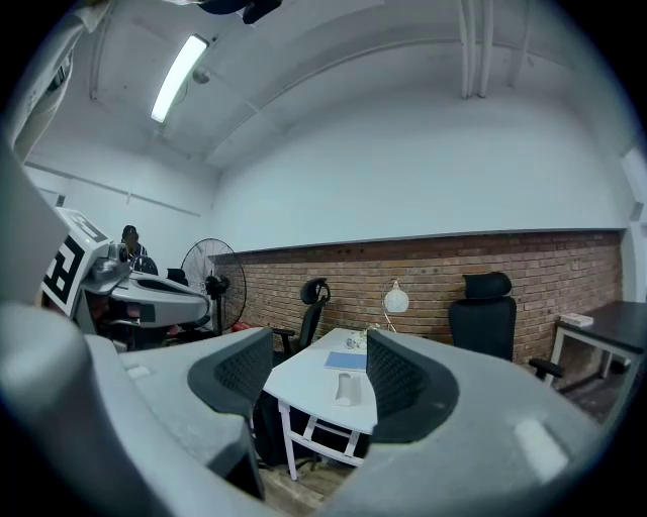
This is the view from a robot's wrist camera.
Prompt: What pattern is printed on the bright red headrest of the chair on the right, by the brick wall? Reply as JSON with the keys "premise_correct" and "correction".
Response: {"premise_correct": false, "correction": "The headrest of that chair is black, not bright red."}

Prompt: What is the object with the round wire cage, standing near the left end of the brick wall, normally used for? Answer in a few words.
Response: Blowing air to cool people

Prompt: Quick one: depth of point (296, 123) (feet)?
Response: 5 ft.

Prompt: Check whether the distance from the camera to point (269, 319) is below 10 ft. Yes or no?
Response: Yes.

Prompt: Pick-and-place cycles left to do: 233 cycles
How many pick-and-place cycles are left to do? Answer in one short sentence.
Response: There are 233 cycles left to do.

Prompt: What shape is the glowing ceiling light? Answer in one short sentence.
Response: The ceiling light is a long, narrow rectangle.

